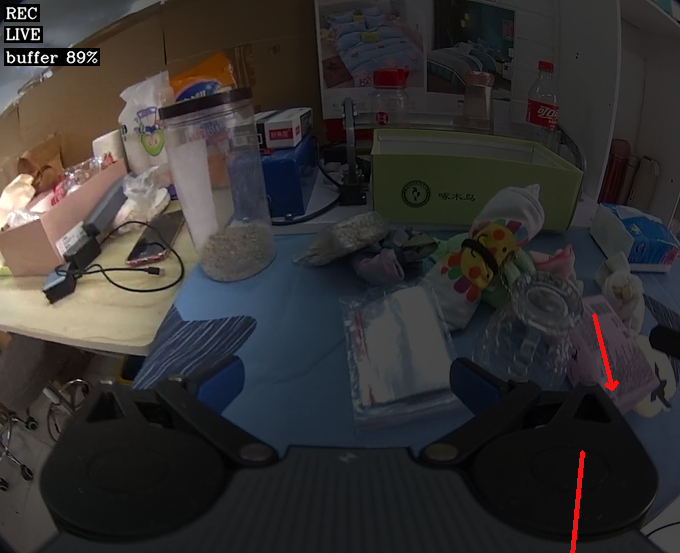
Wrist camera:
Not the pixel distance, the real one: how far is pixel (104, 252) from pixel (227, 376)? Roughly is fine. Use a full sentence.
The distance from pixel (104, 252) to pixel (227, 376) is 50 cm.
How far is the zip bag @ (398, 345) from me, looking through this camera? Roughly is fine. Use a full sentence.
The depth of the zip bag @ (398, 345) is 24 cm.
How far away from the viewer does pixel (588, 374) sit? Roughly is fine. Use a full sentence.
The photo places pixel (588, 374) at a depth of 18 cm.
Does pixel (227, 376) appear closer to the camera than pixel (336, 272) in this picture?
Yes
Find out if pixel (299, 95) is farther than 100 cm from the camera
No
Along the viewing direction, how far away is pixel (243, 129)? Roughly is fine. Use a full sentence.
The depth of pixel (243, 129) is 26 cm.
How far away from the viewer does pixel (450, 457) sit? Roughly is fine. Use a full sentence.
Pixel (450, 457) is at a depth of 6 cm.
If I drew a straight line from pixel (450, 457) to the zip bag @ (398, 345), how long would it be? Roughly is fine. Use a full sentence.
The distance of pixel (450, 457) from the zip bag @ (398, 345) is about 18 cm.
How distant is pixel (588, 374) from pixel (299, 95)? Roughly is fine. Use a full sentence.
Pixel (588, 374) lies at a distance from pixel (299, 95) of about 63 cm.
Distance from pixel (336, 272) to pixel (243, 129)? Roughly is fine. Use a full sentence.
A straight line from pixel (243, 129) to pixel (336, 272) would be 17 cm long.
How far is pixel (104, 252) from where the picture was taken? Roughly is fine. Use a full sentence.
Along the camera's viewing axis, pixel (104, 252) is 43 cm out.
